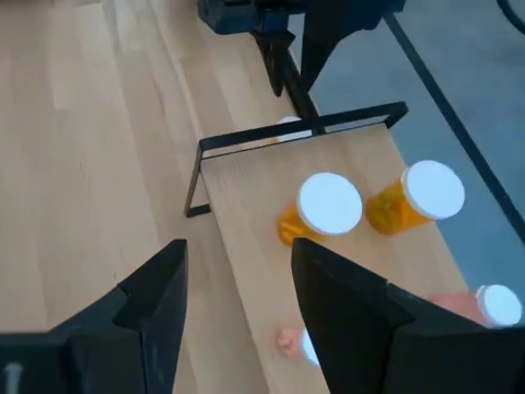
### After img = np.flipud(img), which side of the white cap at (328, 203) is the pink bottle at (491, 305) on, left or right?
right

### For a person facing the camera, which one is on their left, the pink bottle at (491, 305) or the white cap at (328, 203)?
the pink bottle

